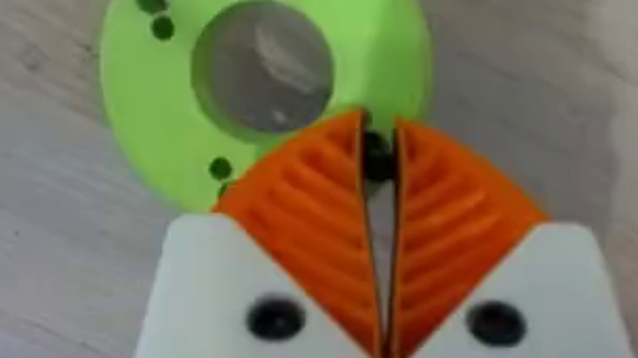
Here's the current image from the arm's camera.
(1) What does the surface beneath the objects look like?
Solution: It is a greyish surface with faint streaks, a bit like wood grain.
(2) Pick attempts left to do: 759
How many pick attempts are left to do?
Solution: 759 pick attempts
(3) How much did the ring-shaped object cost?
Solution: The photo can't show that.
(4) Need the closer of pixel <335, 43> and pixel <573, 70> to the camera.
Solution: Pixel <335, 43>.
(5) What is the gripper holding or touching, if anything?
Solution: Its fingertips are at the edge of a bright green ring with small dark holes, and they seem to be touching or gripping it.
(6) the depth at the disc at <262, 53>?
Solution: 263 mm.
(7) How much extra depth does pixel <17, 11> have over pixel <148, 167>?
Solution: 56 mm.
